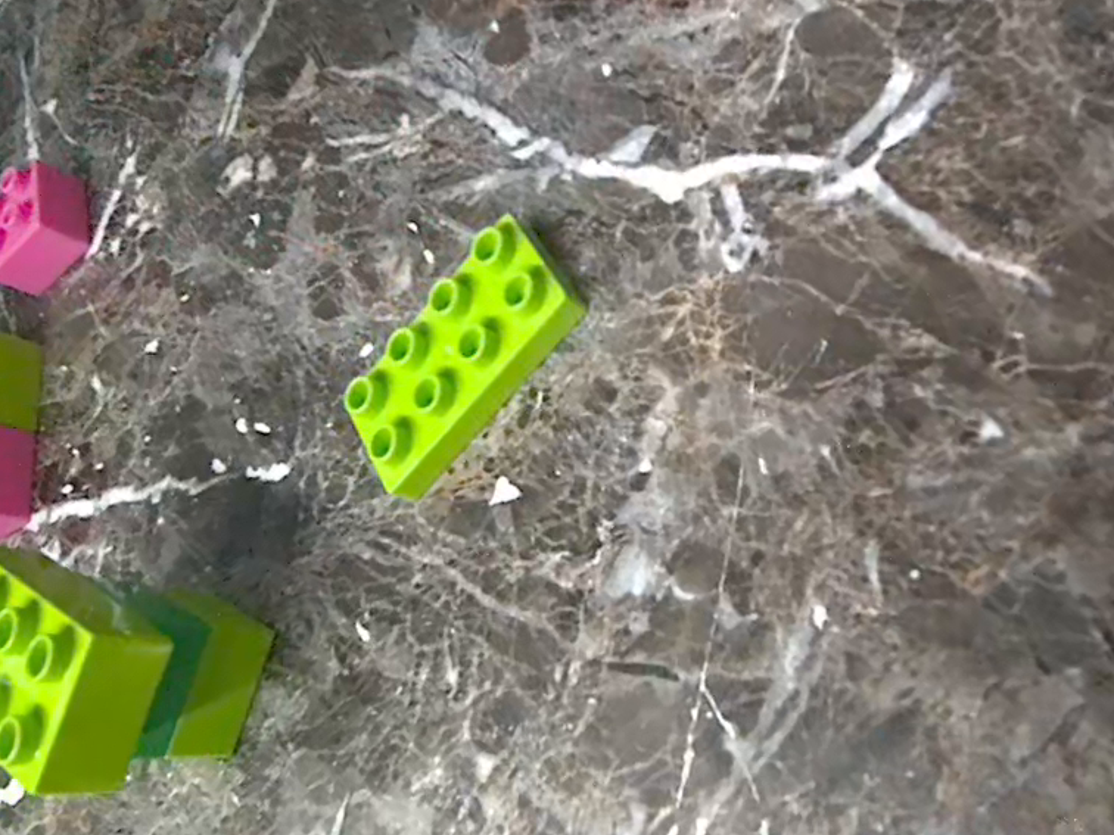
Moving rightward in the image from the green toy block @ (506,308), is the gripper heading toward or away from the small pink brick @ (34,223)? Away from.
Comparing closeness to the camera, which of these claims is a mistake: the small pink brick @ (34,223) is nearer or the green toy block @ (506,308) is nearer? The small pink brick is nearer.
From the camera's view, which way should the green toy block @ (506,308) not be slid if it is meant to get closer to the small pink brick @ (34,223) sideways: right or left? Right.
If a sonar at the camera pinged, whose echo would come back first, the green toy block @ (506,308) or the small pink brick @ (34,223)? The green toy block.
